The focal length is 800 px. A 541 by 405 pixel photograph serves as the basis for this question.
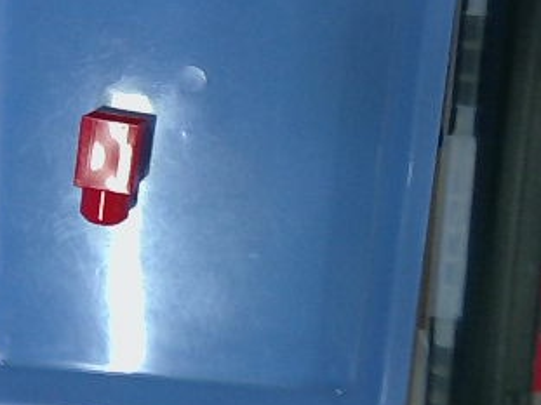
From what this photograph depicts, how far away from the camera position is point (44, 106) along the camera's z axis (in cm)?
42.1

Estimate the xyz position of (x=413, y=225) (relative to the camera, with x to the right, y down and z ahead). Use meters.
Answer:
(0.071, 0.011, 0.399)

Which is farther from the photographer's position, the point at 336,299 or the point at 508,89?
the point at 336,299

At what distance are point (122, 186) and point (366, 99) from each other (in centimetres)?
13.5

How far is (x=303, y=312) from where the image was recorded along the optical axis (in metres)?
0.45

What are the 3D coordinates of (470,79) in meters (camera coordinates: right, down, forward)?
(0.077, -0.047, 0.307)

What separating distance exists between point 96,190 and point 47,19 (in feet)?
0.31

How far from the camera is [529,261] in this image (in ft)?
0.98

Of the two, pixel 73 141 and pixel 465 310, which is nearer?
pixel 465 310

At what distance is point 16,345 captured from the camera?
44.7 cm

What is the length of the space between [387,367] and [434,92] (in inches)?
5.64

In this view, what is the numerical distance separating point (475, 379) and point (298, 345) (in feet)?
0.51

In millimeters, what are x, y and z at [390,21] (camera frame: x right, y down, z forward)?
(62, -94, 415)

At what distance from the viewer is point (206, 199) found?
1.424 feet

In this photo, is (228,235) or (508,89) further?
(228,235)

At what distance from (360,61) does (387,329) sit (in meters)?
0.14

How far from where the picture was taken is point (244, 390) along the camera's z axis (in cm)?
45.5

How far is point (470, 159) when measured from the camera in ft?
1.01

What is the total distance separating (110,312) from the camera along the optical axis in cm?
44.6

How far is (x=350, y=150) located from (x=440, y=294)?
0.393 ft

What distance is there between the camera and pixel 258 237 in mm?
439
